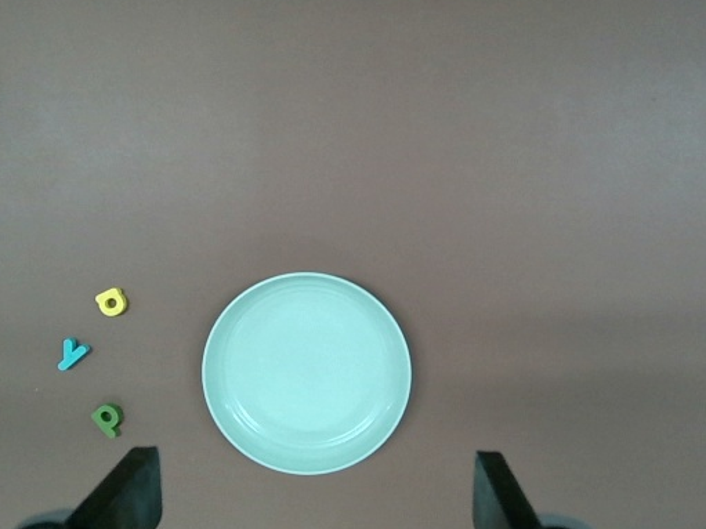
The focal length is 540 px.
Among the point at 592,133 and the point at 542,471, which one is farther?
the point at 542,471

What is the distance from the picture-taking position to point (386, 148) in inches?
20.03

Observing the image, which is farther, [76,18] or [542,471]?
[542,471]

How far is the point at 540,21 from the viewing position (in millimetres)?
495

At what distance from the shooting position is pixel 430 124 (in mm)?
506

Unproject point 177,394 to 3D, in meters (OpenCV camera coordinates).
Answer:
(-0.177, 0.131, 0.537)

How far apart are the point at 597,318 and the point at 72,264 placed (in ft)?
1.71

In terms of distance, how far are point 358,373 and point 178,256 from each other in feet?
0.69

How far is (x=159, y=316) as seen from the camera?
1.735ft

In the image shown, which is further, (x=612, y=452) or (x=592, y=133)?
(x=612, y=452)

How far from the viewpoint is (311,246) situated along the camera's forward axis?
519mm

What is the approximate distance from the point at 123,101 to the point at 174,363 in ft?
0.85

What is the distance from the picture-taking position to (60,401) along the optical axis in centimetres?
54.0

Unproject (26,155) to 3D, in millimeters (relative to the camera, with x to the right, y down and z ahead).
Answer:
(-314, -105, 514)

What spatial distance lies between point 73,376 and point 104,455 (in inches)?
3.44

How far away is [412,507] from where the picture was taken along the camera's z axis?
547mm

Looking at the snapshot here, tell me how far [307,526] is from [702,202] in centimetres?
51.1

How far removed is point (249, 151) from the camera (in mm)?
510

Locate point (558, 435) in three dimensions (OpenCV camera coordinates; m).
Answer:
(0.209, 0.174, 0.536)

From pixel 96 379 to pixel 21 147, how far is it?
0.779 ft

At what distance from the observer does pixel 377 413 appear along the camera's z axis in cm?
52.4
